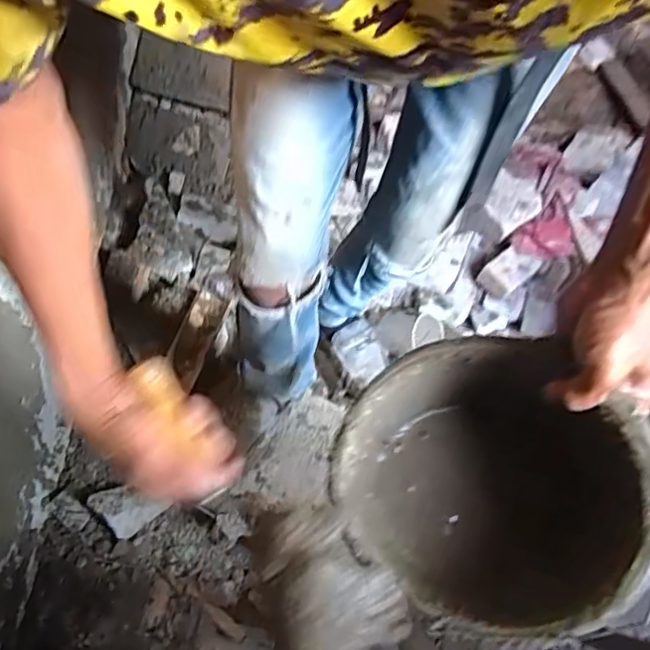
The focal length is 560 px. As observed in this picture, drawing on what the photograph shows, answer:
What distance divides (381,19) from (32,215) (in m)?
0.243

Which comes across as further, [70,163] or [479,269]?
[479,269]

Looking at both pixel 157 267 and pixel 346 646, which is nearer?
pixel 346 646

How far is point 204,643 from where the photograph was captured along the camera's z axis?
2.748ft

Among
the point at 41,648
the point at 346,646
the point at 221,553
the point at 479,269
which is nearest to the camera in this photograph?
the point at 346,646

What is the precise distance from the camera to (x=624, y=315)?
0.428 metres

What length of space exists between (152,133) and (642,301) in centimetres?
118.5

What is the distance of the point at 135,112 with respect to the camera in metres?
1.339

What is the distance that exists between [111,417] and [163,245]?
83.5 centimetres

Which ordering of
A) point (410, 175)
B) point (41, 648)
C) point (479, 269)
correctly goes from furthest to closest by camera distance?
point (479, 269) → point (41, 648) → point (410, 175)

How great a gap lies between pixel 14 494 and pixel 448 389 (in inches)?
26.44

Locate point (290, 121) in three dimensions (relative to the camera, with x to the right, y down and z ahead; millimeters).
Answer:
(-40, -172, 554)

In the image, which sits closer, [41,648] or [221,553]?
[41,648]

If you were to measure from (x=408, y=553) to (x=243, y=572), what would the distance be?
53.2 centimetres

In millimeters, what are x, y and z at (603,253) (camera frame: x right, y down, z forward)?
(185, -39, 449)

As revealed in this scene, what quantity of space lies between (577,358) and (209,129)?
1151mm

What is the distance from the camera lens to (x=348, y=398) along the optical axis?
1.157 meters

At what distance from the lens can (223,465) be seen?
0.432 m

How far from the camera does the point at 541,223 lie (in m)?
1.353

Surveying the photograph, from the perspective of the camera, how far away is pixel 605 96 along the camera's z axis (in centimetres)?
167.9

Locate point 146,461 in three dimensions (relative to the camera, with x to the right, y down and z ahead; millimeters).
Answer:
(-138, 106, 399)

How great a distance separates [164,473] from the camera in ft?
1.321

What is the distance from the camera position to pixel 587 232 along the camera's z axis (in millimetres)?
1350
